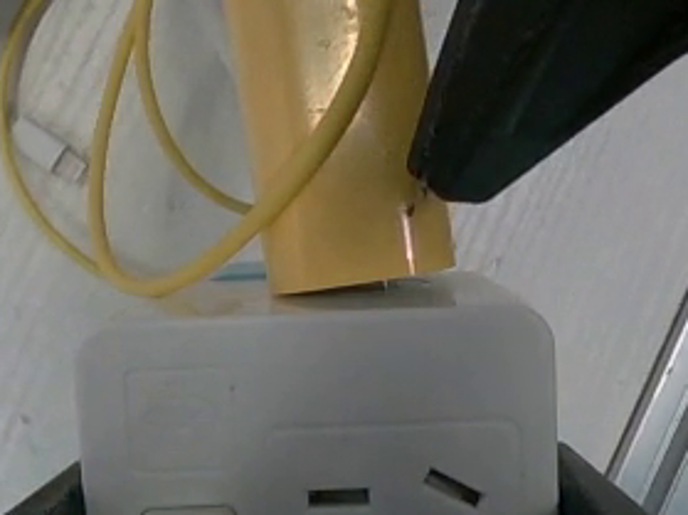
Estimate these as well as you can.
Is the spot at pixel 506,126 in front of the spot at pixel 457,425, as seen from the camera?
Yes.
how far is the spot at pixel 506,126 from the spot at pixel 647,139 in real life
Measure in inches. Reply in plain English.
The distance of the spot at pixel 647,139 from the spot at pixel 506,126 is about 8.1 inches.
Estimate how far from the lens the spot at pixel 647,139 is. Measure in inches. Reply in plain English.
From where the picture was taken, the spot at pixel 647,139 is about 11.1 inches away.
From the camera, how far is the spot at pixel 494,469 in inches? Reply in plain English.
The distance from the camera to the spot at pixel 494,469 is 4.6 inches.
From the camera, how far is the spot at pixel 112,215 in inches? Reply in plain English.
Looking through the camera, the spot at pixel 112,215 is about 10.4 inches away.
